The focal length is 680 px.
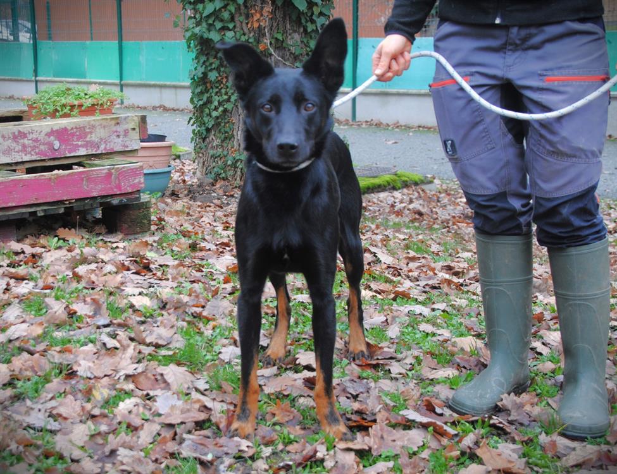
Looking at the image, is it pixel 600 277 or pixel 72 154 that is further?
pixel 72 154

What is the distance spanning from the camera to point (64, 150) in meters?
5.06

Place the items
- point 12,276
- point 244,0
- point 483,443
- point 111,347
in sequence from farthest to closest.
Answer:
point 244,0 > point 12,276 > point 111,347 > point 483,443

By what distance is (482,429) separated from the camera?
8.87ft

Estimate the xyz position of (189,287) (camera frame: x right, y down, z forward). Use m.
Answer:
(-0.74, 0.31, 4.24)

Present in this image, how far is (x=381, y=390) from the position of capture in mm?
3076

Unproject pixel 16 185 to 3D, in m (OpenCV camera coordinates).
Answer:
(-1.99, -0.35, 4.64)

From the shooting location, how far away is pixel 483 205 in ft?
9.34

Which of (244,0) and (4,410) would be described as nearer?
(4,410)

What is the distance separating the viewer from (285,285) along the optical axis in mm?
3432

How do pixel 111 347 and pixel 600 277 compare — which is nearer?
pixel 600 277

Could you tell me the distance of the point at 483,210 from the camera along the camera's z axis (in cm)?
287

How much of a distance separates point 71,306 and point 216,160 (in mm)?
3636

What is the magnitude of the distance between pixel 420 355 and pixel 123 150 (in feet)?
10.1

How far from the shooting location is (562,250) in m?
2.77

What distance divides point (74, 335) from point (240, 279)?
113 cm

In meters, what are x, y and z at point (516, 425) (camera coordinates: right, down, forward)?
(0.85, 0.77, 2.77)

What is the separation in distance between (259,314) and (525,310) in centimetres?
116

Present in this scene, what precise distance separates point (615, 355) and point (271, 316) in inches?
72.5

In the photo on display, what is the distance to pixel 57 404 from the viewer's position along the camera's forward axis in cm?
274

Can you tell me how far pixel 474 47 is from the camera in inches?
109

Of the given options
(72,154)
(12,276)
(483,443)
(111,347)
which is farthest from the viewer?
(72,154)

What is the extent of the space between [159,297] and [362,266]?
4.09 ft
